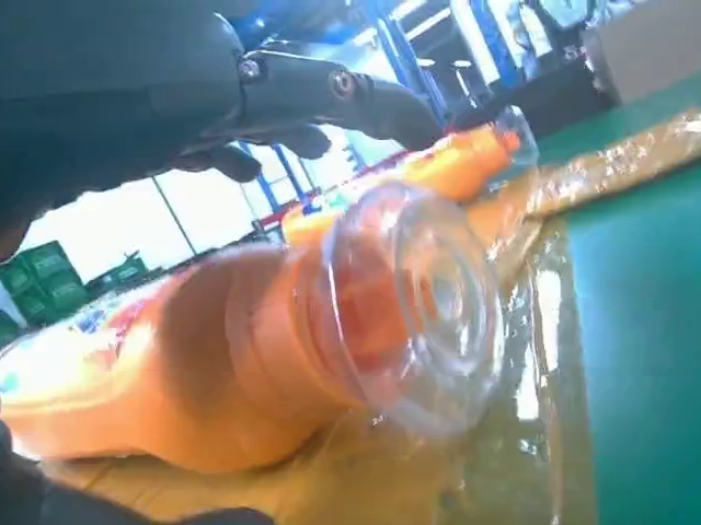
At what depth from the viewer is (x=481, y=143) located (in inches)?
20.27

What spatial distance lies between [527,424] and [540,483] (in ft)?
0.07

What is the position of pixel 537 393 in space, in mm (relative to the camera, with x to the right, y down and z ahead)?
(56, 39, 143)

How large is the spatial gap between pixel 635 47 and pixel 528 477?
743mm

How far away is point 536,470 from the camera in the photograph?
11.6 cm

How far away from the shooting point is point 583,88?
72.4 cm

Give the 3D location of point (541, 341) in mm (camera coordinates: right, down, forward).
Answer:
(68, 29, 171)

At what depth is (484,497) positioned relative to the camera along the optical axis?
114 mm

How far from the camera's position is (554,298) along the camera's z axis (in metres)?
0.20

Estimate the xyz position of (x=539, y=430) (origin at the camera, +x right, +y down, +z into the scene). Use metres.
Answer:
(0.051, 0.045, 0.128)

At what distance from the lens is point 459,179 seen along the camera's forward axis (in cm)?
51.2

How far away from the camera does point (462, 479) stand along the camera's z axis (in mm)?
123

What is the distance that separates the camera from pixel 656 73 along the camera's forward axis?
26.30 inches

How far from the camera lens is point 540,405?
0.14 meters
